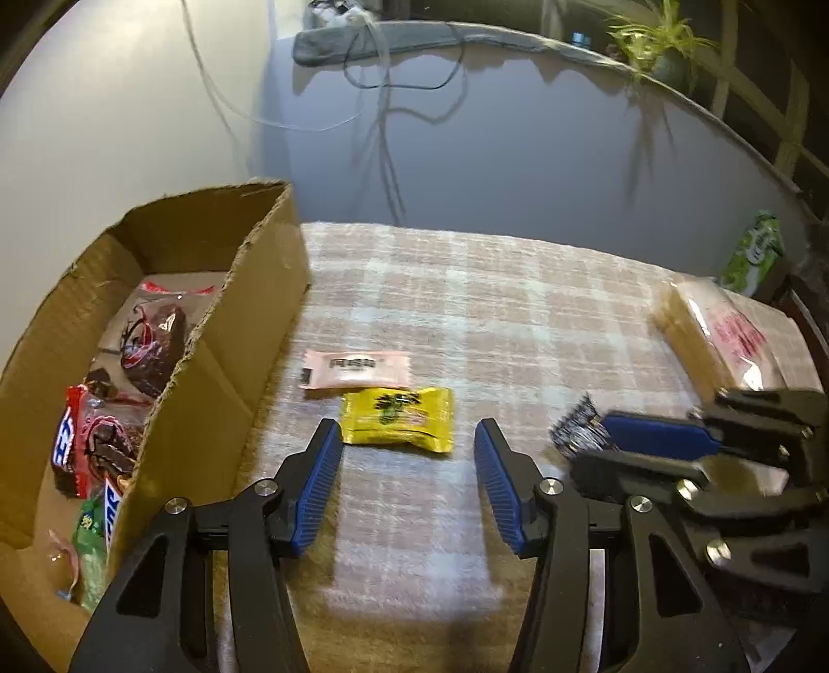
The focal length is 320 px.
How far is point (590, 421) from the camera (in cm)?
11.6
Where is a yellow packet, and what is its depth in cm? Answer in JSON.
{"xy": [375, 414], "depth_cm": 12.8}
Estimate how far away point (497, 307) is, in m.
0.173
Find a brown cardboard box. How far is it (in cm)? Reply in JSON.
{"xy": [231, 337], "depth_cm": 10.1}
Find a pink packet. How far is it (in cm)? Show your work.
Location: (375, 367)
Edges: (303, 369), (410, 369)
Apparent size = 410 − 303 = 107 px
Physical size ≈ 5.0 cm
Depth = focal length × physical size / apparent size = 320 × 5.0 / 107 = 15.0 cm
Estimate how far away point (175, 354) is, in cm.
12.4
